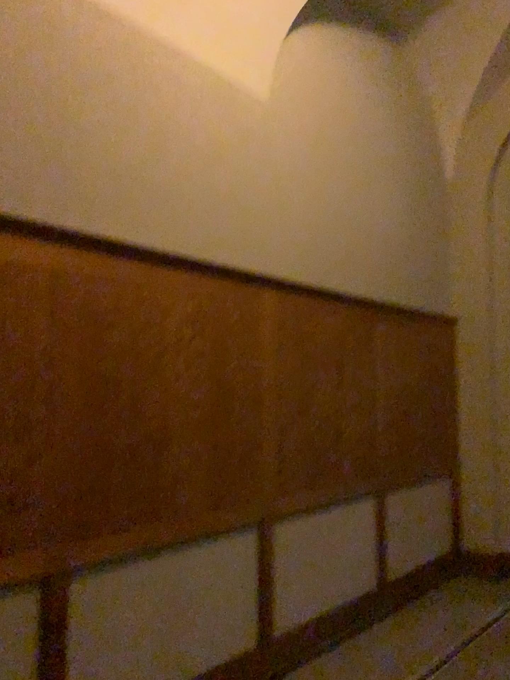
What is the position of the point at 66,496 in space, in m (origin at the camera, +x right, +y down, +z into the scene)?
(-0.75, 0.66, 2.27)

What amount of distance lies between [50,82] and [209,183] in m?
0.92

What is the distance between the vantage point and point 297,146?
3.57 m

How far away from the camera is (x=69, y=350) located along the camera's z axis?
90.7 inches

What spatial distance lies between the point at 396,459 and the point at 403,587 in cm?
95

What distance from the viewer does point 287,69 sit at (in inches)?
139

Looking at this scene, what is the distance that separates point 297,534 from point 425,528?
66.5 inches

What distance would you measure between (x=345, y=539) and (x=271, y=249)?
6.42 feet

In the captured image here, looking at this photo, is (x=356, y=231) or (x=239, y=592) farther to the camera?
(x=356, y=231)

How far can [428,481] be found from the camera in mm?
4609

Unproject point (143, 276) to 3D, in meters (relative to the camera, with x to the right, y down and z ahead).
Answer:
(-0.51, -0.26, 2.61)

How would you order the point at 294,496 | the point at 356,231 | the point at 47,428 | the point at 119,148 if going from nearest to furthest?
1. the point at 47,428
2. the point at 119,148
3. the point at 294,496
4. the point at 356,231

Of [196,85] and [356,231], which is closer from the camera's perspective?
[196,85]

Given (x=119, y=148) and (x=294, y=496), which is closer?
(x=119, y=148)

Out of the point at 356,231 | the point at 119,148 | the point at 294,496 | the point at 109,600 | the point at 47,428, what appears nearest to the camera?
the point at 47,428

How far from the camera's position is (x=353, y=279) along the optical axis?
393cm

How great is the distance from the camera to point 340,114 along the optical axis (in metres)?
3.95

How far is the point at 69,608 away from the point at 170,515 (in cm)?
58

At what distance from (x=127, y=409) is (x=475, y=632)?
106 inches

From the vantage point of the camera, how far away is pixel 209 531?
2.85 meters

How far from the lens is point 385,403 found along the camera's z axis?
4117 millimetres

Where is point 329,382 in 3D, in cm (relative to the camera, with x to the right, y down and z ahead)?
(48, 32, 362)

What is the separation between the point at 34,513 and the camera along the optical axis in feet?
7.12
